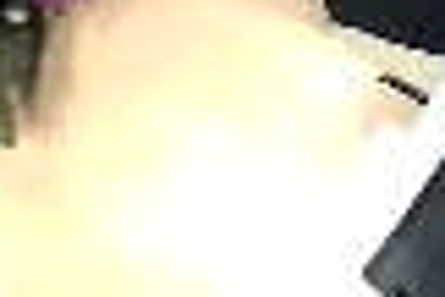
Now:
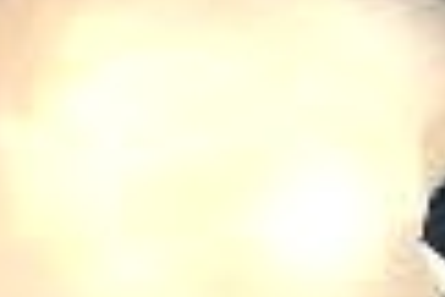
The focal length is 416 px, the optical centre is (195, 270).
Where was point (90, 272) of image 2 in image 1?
[144, 296]
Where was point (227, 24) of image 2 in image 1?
[316, 146]
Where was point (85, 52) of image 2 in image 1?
[185, 128]
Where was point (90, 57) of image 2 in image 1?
[190, 134]
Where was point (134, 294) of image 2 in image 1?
out of view
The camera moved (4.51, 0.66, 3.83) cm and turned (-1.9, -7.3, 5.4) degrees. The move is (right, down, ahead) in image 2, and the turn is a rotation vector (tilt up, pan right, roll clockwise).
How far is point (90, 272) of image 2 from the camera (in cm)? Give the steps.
In image 1: (144, 296)
Lens distortion: small
With the camera's turn undone = (144, 296) rotated by (1.9, 7.3, -5.4) degrees = (199, 284)
Disparity in x = 199 - 90 = 109 px
Pixels from centre = 199 - 195 = 4 px
Depth = (focal length * move right - pixels from centre * move ahead) / disparity = (416 * 4.51 - 4 * 3.83) / 109 = (1876.16 - 15.32) / 109 = 1860.84 / 109 = 17.1 cm
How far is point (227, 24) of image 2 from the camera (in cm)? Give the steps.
In image 1: (316, 146)
Lens distortion: too large to triangulate
Depth: about 8.7 cm
